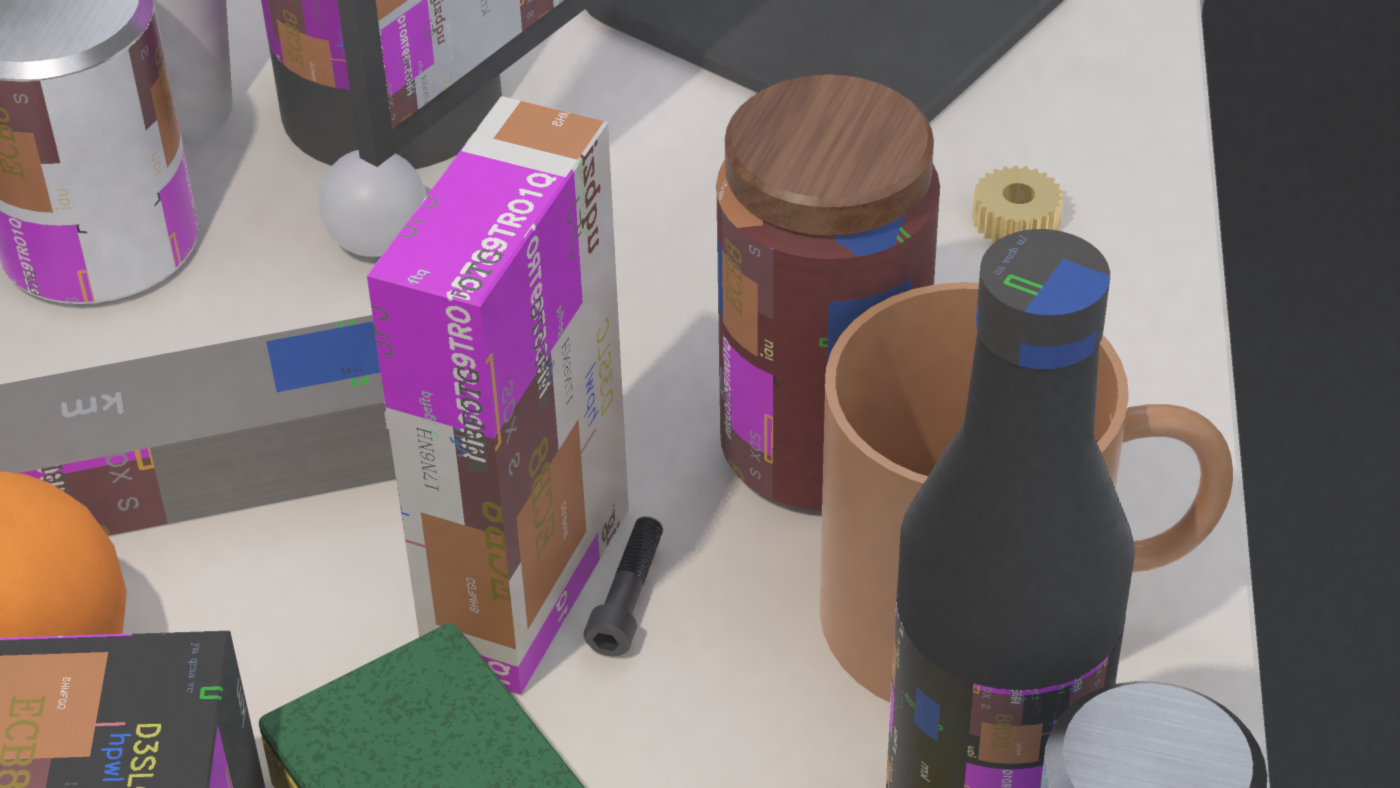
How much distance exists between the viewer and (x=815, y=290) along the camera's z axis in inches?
30.49

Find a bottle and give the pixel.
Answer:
[1012,536]

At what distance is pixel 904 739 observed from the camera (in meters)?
0.689

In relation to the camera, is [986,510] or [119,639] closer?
[986,510]

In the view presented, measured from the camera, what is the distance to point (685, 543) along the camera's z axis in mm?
840

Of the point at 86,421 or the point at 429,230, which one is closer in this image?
the point at 429,230

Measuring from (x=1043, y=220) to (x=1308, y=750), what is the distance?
101.4 centimetres

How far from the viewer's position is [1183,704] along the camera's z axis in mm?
619

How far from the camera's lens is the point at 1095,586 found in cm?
63.2

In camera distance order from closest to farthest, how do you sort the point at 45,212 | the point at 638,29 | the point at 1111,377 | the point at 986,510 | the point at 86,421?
the point at 986,510, the point at 1111,377, the point at 86,421, the point at 45,212, the point at 638,29

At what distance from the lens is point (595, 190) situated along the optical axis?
2.430ft

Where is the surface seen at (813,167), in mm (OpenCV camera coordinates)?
(34, -68, 765)

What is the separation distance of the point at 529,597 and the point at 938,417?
0.473ft

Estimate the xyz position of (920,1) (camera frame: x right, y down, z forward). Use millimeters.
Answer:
(90, -160, 1038)

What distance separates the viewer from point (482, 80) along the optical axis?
87.8 cm

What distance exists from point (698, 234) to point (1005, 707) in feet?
1.116

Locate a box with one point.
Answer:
(506, 382)

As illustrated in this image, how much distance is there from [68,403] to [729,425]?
21.8cm

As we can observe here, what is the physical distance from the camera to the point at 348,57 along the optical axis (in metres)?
0.823
